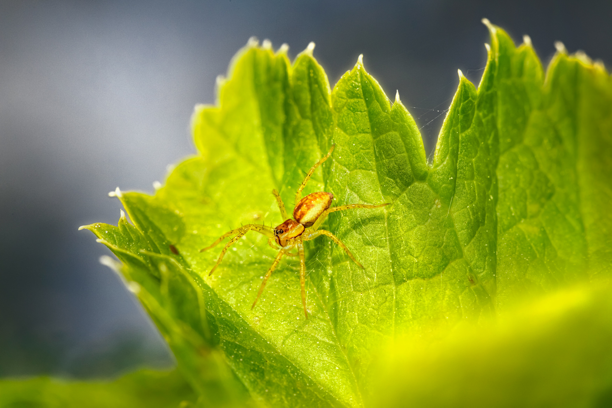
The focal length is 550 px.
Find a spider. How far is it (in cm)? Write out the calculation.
Pixel: (294, 229)
Edge pixels: (209, 274), (389, 203)
Apparent span = sqrt((389 - 209)^2 + (274 - 203)^2) = 193 px
Real span: about 1.5 cm
Depth = focal length * real span / apparent span = 550 * 1.5 / 193 = 4.3 cm
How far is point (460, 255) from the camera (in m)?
0.035
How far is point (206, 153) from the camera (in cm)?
3.8
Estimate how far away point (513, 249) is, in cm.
3.5
